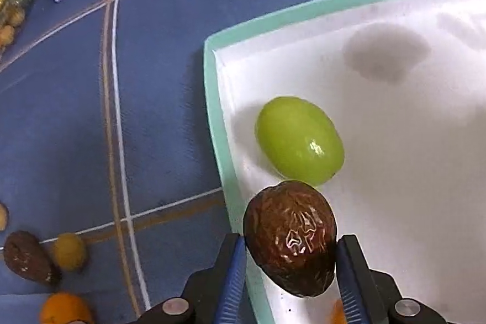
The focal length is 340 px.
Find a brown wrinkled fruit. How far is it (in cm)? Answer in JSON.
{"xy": [288, 219], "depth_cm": 11.5}
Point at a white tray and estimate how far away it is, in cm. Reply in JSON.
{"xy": [463, 189], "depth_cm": 17.6}
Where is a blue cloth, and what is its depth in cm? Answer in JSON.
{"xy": [83, 129], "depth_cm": 23.4}
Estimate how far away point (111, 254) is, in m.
0.197
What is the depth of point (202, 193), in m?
0.202
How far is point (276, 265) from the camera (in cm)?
11.6
